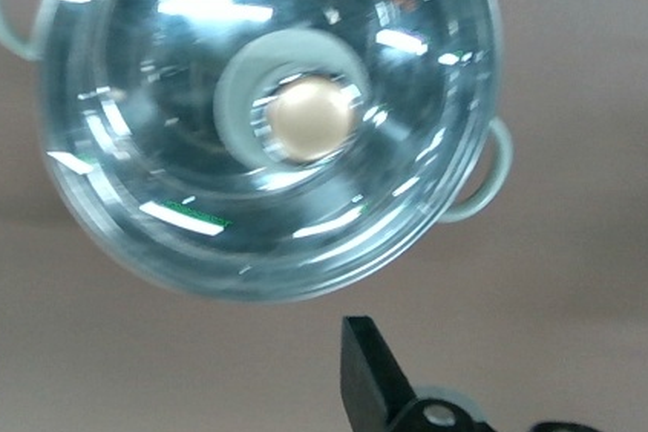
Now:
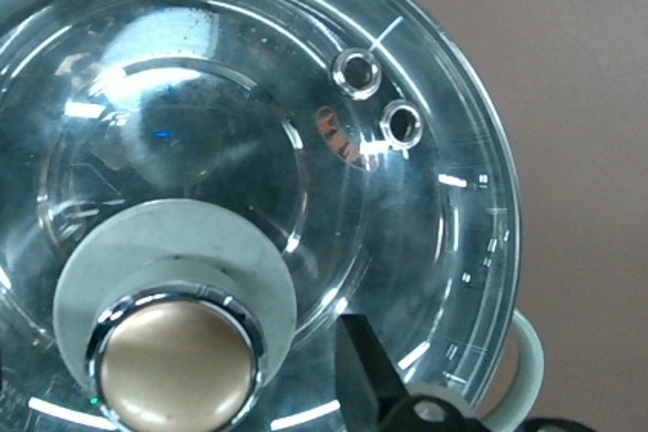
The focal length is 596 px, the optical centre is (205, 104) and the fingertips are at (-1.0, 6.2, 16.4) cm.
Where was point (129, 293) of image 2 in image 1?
[272, 83]
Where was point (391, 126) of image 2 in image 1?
out of view
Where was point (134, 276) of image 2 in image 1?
[272, 75]
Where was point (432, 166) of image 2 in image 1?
[444, 11]
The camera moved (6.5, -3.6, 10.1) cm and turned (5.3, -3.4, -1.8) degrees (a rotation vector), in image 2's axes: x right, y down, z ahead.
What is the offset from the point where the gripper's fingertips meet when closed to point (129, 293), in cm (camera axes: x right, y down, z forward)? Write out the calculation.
In image 1: (272, 83)
Lens distortion: small
Corrected for the turn = (272, 83) rotated by (-5.3, 3.4, 1.8) degrees = (308, 141)
Disparity in x = 308 − 129 = 179 px
Pixels from centre = 308 − 205 = 103 px
Depth = (focal length × move right − pixels from centre × move ahead) / disparity = (596 × 6.5 − 103 × 10.1) / 179 = (3874 − 1040.3) / 179 = 2833.7 / 179 = 15.8 cm
Right of the camera = (x − centre x) × depth / focal length = (129 − 205) × 15.8 / 596 = -2.0 cm
Down from the camera = (y − centre y) × depth / focal length = (293 − 104) × 15.8 / 596 = 5.0 cm
From the fingertips = (right, down, depth) − fingertips = (-2.0, 5.0, 15.8) − (-1.0, 6.2, 16.4) = (-1.0, -1.2, -0.6) cm
Between the fingers? maybe
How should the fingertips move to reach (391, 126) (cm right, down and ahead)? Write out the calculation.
In image 1: out of view, so can't triangulate
Depth ≈ 20.7 cm
Right of the camera = (x − centre x) × depth / focal length = (391 − 205) × 20.7 / 596 = 6.5 cm
Down from the camera = (y − centre y) × depth / focal length = (126 − 104) × 20.7 / 596 = 0.8 cm
From the fingertips = (right, down, depth) − fingertips = (6.5, 0.8, 20.7) − (-1.0, 6.2, 16.4) = (7.5, -5.4, 4.3) cm
Between the fingers? no
